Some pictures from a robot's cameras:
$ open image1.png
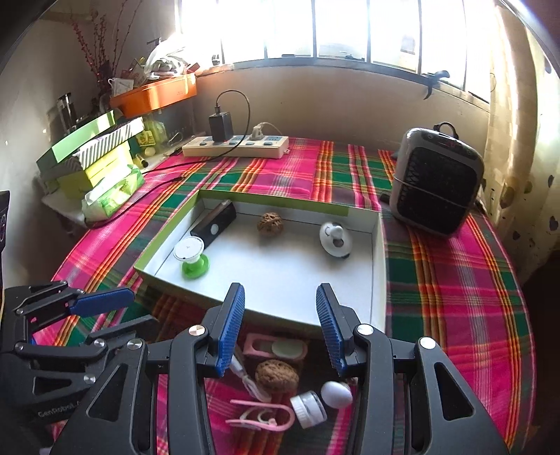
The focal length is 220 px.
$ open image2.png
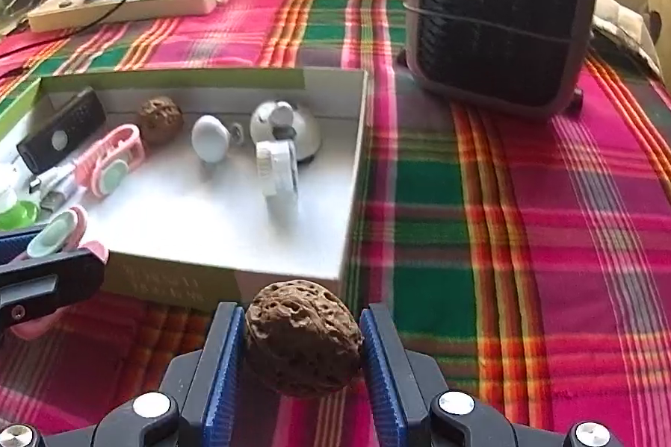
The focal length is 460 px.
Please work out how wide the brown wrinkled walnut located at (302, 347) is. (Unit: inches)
Around 1.1 inches.
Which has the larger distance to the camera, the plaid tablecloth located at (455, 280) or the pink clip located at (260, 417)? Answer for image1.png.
The plaid tablecloth.
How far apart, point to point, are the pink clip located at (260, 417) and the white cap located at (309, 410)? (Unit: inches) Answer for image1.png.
Around 1.5 inches.
